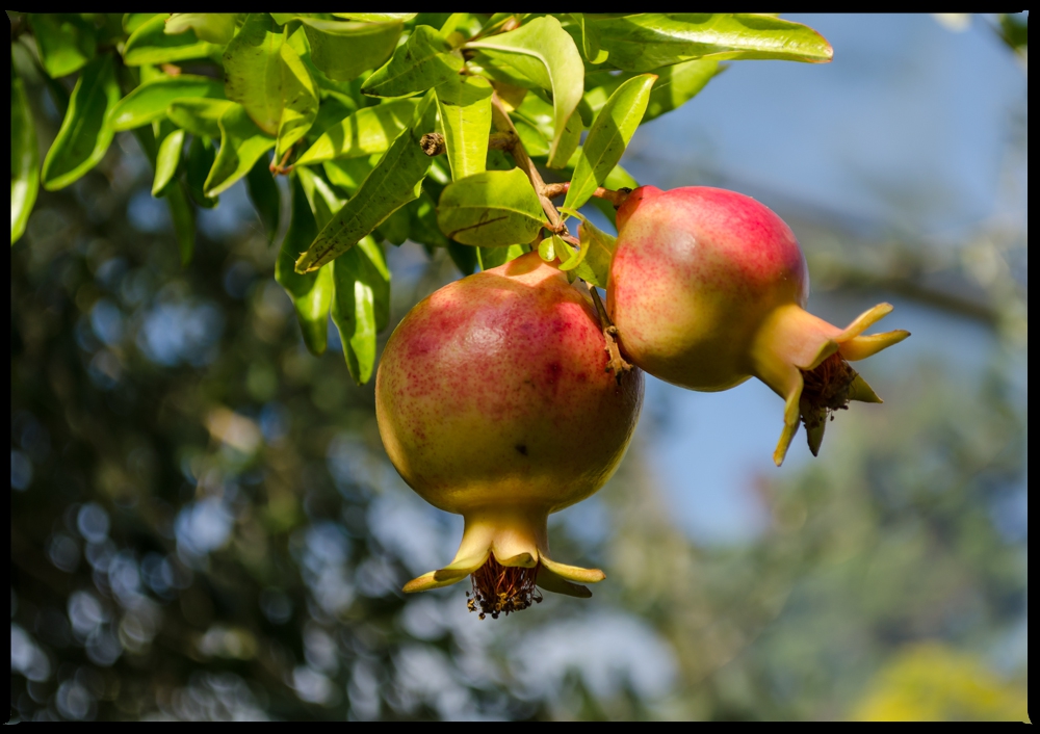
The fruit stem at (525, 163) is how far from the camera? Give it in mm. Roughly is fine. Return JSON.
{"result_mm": 431}
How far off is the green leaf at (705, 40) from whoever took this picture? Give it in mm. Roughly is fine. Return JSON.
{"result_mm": 429}
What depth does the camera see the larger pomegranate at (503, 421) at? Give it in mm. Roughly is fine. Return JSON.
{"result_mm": 409}
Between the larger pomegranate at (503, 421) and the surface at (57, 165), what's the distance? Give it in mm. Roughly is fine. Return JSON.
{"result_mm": 233}
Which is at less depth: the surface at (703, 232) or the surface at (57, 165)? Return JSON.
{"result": "surface at (703, 232)"}
